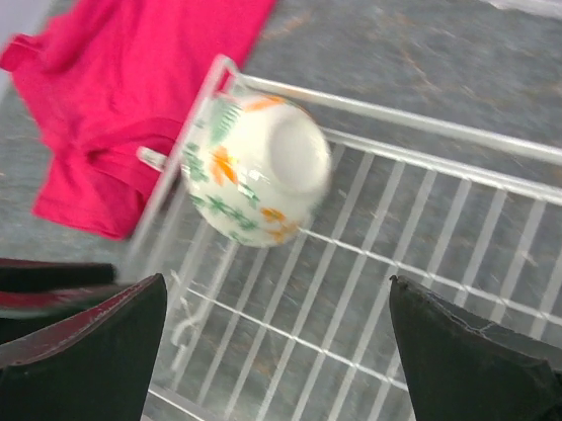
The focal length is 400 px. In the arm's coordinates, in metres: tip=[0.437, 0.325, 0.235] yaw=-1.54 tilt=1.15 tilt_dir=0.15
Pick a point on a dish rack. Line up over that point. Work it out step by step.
Dish rack: pixel (277, 389)
Spot straight below the gripper: (340, 320)
Error right in the image ≈ -0.060 m
Error up in the image ≈ -0.060 m
Image right, in the arm's axes = (cos(yaw), sin(yaw)) = (cos(-1.54), sin(-1.54)) = (0.031, -1.000)
Image up, in the arm's axes = (-sin(yaw), cos(yaw)) = (1.000, 0.031)
Move = error right * image right + error up * image up = -0.060 * (0.031, -1.000) + (-0.060) * (1.000, 0.031) = (-0.062, 0.058) m
Goal = tip + move = (0.437, 0.325) + (-0.062, 0.058) = (0.375, 0.383) m
Distance to move = sqrt((-0.062)^2 + 0.058^2) = 0.085 m
Already lined up (within 0.02 m)? 0.085 >= 0.02, so no
